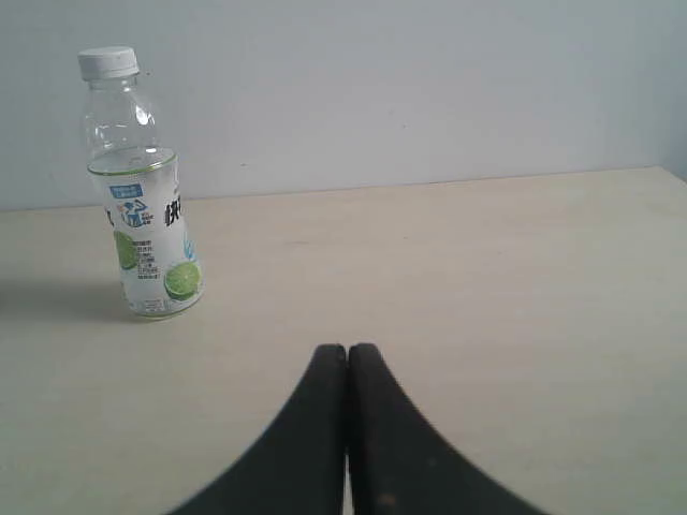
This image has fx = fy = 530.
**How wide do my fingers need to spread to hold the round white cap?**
21 mm

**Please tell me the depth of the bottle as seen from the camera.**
392 mm

